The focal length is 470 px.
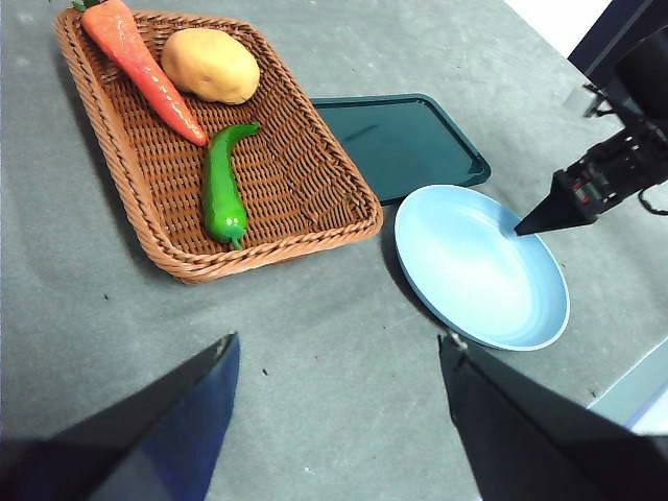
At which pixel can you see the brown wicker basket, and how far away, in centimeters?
(314, 236), 35.1 centimeters

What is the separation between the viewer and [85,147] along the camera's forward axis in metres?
0.399

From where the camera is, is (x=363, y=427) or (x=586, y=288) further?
(x=586, y=288)

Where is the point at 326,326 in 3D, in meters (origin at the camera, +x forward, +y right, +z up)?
(0.387, -0.013, -0.061)

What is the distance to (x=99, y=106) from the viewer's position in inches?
13.76

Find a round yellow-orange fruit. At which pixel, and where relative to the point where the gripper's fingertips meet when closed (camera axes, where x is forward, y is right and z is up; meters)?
(212, 64), offset (0.300, -0.118, 0.197)

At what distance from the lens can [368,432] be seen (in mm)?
346

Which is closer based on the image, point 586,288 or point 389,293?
point 389,293

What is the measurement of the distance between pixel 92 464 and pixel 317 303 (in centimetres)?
33.1

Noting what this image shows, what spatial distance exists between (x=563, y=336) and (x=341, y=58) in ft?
1.470

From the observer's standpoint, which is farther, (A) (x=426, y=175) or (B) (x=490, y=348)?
(A) (x=426, y=175)

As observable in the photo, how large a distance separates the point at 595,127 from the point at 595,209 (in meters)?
0.486

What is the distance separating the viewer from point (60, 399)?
0.284 m

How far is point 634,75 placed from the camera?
1.233 feet

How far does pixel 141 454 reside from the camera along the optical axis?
0.079 meters

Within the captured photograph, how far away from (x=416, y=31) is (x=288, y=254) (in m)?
0.613

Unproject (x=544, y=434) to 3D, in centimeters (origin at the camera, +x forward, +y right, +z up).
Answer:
(7.9, 3.4, -3.1)

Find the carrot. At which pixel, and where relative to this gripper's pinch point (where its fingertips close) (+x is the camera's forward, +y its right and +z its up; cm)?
[146, 70], offset (27.0, -16.5, 18.0)

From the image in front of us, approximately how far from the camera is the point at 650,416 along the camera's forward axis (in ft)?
1.538

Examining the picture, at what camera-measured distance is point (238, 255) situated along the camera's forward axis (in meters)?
0.313
